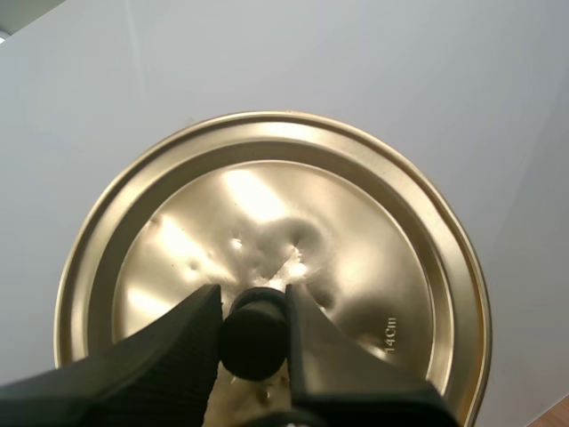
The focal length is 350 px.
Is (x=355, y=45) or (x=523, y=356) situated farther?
(x=523, y=356)

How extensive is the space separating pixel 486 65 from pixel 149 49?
397 mm

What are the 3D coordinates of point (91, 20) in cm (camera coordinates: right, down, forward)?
(-23.7, -22.7, 41.2)

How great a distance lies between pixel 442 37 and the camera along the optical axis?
387 millimetres

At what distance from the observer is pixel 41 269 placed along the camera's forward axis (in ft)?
1.395

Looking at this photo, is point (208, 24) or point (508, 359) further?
point (508, 359)

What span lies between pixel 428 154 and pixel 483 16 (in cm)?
16.5

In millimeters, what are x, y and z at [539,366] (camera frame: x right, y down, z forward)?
(378, 238, 518)

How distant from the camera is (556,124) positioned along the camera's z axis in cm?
43.3

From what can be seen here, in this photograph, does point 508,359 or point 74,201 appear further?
point 508,359

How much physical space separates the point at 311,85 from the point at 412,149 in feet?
0.456

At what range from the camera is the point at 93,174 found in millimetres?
418

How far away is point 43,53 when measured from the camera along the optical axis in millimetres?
420

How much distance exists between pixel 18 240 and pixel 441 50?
1.830 feet

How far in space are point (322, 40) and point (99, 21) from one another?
0.881 feet

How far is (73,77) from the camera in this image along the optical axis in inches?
16.35

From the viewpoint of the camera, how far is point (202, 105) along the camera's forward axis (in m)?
0.407

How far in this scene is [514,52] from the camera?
40.4 centimetres

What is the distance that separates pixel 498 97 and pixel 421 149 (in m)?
0.113

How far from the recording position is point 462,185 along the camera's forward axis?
0.424m

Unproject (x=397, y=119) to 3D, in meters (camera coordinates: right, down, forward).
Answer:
(0.124, -0.102, 0.395)
